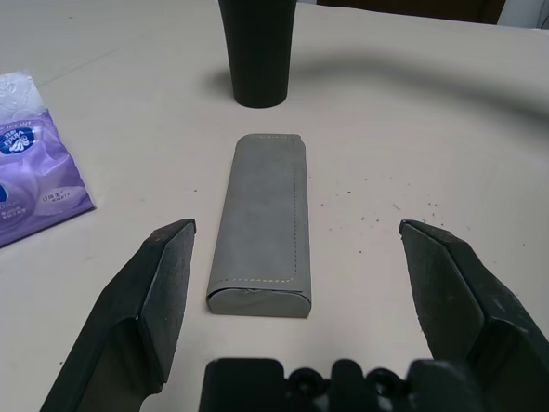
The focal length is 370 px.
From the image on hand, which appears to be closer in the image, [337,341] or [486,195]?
[337,341]

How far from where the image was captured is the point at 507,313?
7.6 cm

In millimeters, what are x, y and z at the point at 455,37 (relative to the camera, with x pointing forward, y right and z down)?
(552, 274, -254)

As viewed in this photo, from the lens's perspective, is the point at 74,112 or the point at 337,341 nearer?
the point at 337,341

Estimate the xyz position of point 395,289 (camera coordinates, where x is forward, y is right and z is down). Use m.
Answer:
(0.223, 0.074, 0.051)

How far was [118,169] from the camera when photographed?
317mm

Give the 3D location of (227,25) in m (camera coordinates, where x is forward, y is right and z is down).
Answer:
(0.340, -0.044, -0.168)

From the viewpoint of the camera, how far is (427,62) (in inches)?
18.91

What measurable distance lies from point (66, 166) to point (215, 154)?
0.12 meters

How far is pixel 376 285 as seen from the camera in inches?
8.86

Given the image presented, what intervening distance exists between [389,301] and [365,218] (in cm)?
7.1

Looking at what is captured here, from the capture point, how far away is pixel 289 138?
0.972 ft

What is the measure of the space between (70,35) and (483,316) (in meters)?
0.69

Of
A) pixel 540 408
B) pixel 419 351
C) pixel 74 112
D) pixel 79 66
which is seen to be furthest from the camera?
pixel 79 66

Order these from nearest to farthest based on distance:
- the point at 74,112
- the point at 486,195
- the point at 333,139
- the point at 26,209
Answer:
the point at 26,209, the point at 486,195, the point at 333,139, the point at 74,112

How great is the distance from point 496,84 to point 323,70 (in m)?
0.20

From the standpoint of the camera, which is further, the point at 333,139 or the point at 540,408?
the point at 333,139

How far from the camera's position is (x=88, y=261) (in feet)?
0.79

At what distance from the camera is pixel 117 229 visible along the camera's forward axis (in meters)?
0.26

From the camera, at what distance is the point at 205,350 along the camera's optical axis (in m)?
0.20

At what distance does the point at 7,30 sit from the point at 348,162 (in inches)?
24.68

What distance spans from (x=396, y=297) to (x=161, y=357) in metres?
0.17

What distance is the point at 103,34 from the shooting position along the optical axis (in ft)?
1.90
